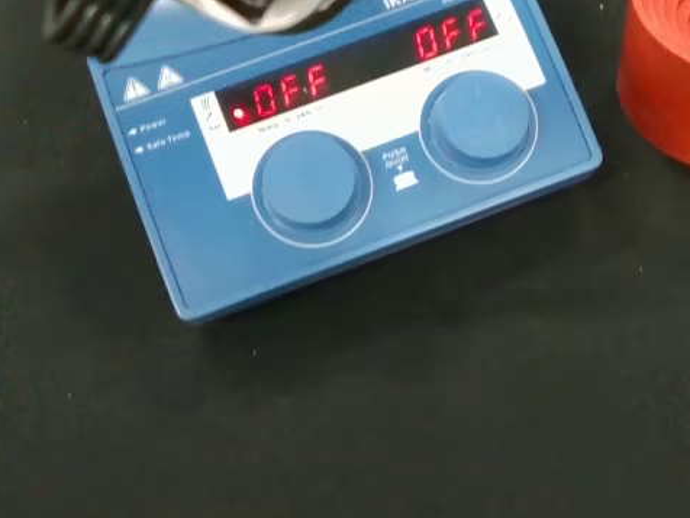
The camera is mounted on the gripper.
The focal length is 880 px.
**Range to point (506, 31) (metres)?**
0.317

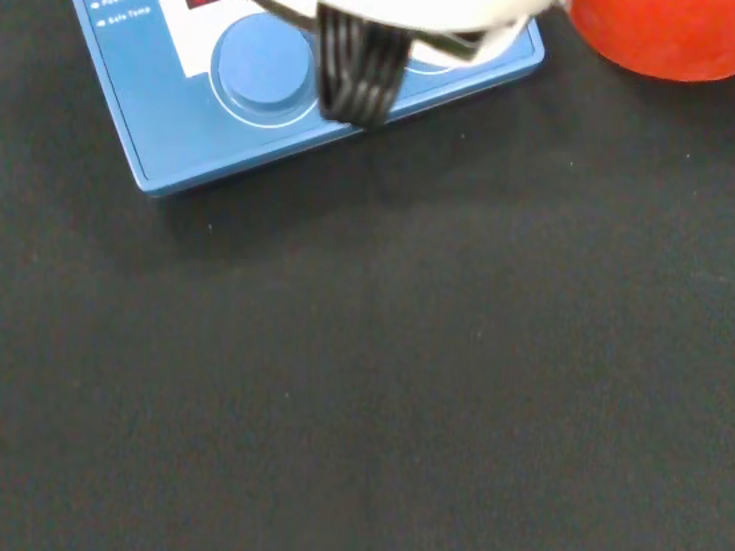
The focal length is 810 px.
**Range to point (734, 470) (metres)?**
0.277

